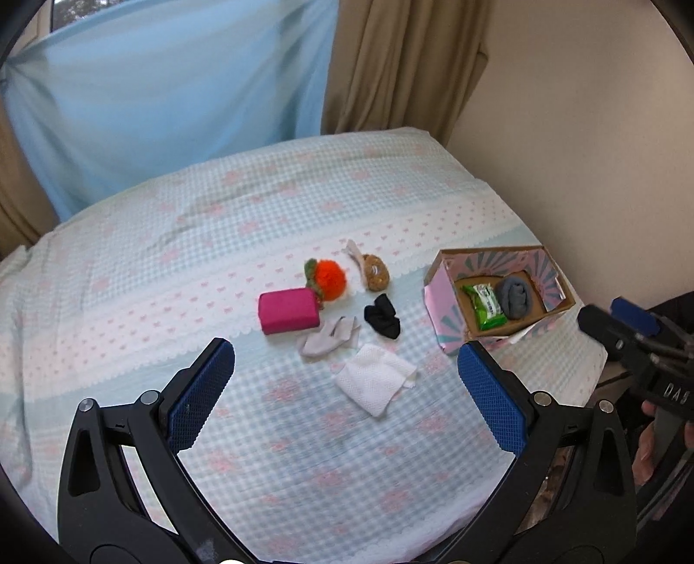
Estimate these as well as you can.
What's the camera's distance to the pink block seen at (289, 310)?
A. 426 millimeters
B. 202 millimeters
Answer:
A
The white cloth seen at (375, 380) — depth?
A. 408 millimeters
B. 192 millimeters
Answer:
A
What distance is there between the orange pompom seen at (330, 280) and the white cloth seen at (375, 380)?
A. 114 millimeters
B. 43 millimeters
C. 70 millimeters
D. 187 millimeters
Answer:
D
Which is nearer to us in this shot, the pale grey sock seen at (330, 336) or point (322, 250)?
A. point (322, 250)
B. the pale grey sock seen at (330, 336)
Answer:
B
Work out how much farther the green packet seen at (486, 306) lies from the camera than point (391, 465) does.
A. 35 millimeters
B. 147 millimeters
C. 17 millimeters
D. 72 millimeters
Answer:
B
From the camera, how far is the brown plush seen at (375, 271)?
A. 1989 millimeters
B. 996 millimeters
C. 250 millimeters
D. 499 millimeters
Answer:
D
